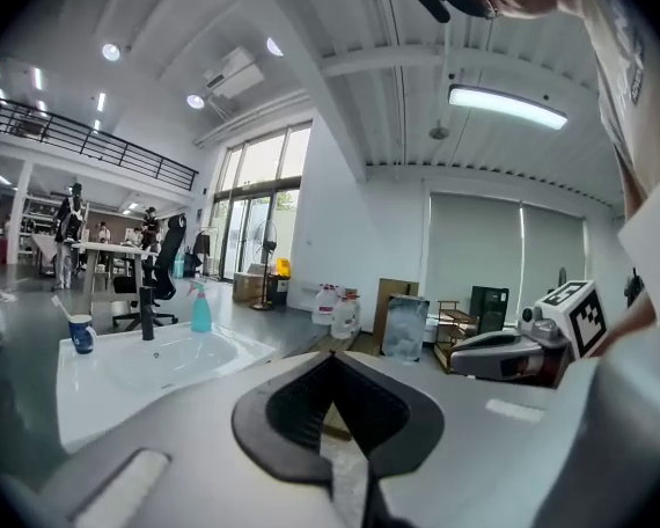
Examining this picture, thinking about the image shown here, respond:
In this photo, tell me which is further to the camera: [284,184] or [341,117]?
[284,184]

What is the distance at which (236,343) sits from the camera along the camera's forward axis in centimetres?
54.9

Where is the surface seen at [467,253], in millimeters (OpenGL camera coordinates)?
(2145, 187, -2329)

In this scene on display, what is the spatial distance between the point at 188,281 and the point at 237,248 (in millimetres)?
1544

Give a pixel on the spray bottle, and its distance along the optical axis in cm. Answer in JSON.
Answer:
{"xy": [200, 308], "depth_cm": 57.7}

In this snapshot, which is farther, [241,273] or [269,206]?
[269,206]

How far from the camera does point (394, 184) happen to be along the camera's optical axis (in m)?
2.704

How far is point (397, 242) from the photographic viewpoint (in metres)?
2.664

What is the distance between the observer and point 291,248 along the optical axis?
3.642 metres

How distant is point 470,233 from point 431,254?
747mm

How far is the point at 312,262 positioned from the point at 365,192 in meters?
1.542

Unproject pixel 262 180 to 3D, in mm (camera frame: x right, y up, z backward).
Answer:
(-1758, 2197, -4166)

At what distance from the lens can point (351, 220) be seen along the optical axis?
294.3 cm

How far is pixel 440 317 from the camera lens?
90.97 inches

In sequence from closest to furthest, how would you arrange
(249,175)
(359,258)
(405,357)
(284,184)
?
1. (405,357)
2. (359,258)
3. (284,184)
4. (249,175)

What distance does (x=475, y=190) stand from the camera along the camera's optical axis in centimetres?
218.2

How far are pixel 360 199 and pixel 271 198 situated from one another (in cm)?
221.7

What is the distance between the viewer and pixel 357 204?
2.916m
